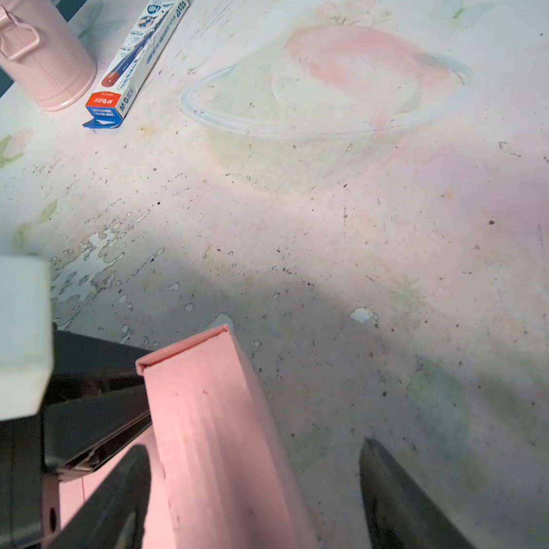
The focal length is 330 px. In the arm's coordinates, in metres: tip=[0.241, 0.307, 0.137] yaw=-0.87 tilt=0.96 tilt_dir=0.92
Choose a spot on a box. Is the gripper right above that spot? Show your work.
Box: at (133, 62)
Going straight down, the gripper lands at: (265, 456)
Offset right in the image ≈ -0.170 m
Offset up in the image ≈ 0.386 m
Image right, in the arm's axes = (cos(yaw), sin(yaw)) = (cos(-0.87), sin(-0.87)) = (0.645, -0.764)
Image up, in the arm's axes = (-sin(yaw), cos(yaw)) = (0.764, 0.645)
Move = offset right · image right + offset up · image up = -0.170 · (0.645, -0.764) + 0.386 · (0.764, 0.645) = (0.185, 0.379) m
Target = tip + move = (0.241, 0.307) + (0.185, 0.379) = (0.426, 0.686) m
Length of the move = √(0.185² + 0.379²) = 0.422 m
Lined up (within 0.02 m)? 0.422 ≥ 0.02, so no
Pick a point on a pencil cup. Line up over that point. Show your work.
Pencil cup: at (16, 24)
Going straight down, the gripper lands at: (265, 456)
Offset right in the image ≈ -0.253 m
Offset up in the image ≈ 0.368 m
Image right, in the arm's axes = (cos(yaw), sin(yaw)) = (cos(-0.87), sin(-0.87)) = (0.645, -0.764)
Image up, in the arm's axes = (-sin(yaw), cos(yaw)) = (0.764, 0.645)
Move = offset right · image right + offset up · image up = -0.253 · (0.645, -0.764) + 0.368 · (0.764, 0.645) = (0.118, 0.431) m
Target = tip + move = (0.241, 0.307) + (0.118, 0.431) = (0.359, 0.738) m
Length of the move = √(0.118² + 0.431²) = 0.447 m
Already lined up (within 0.02 m)? 0.447 ≥ 0.02, so no
